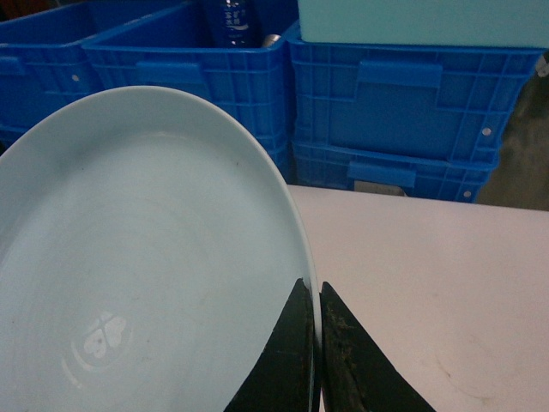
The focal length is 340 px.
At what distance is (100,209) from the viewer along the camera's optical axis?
0.469 ft

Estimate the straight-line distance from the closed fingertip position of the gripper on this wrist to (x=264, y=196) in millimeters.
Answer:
33

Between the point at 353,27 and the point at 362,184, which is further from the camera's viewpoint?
the point at 362,184

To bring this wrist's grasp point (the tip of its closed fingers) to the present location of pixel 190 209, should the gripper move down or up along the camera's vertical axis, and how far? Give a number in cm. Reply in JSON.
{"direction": "up", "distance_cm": 2.4}

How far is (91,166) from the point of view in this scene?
0.146 metres

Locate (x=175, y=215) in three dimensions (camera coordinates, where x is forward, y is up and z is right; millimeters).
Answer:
(130, -1, -39)

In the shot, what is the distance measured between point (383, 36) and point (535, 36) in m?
0.164

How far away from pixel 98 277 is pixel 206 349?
0.188ft

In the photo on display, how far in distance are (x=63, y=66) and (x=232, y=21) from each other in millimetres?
356

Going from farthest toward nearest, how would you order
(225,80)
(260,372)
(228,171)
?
(225,80) > (228,171) > (260,372)

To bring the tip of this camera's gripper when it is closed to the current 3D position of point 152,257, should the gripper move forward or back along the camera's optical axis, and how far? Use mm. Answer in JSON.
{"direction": "forward", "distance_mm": 29}

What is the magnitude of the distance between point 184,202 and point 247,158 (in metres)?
0.033

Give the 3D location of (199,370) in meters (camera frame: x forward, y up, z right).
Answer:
(0.110, -0.050, -0.025)

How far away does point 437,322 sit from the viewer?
367 mm

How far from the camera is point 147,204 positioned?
0.446 feet

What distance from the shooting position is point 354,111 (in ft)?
1.651

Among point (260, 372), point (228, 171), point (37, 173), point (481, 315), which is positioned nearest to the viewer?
point (260, 372)

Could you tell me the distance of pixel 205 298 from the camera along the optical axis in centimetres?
11.8

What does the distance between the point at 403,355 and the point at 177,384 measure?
0.953ft

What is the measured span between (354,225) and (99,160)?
0.390 m

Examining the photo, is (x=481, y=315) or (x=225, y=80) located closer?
(x=481, y=315)

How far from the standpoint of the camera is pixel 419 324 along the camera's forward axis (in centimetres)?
36.5

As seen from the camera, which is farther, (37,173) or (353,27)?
(353,27)

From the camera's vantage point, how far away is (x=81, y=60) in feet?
1.790

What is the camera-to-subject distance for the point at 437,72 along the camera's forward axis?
0.424 m

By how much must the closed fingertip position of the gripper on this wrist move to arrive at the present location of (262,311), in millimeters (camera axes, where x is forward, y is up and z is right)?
(5, -8, -14)

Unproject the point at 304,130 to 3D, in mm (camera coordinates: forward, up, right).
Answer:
(549, 133, 40)
